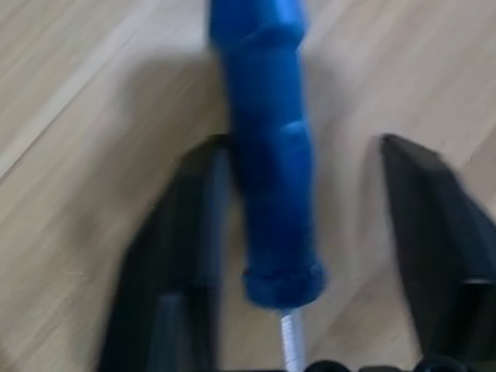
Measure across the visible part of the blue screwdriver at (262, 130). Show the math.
Actual size ≈ 1.6 cm
Opposite edges: (230, 133), (306, 127)
Size in pixels = √((306 − 230)² + (133 − 127)²) = 76 px
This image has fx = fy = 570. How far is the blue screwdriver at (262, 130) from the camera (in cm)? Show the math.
Distance = focal length × actual size ÷ size in pixels = 570 × 1.6 ÷ 76 = 12.0 cm
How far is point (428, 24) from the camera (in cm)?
13.8
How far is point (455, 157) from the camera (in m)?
0.141
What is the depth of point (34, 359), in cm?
13.0
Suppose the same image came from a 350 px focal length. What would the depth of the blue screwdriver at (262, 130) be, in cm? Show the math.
Distance = focal length × actual size ÷ size in pixels = 350 × 1.6 ÷ 76 = 7.4 cm
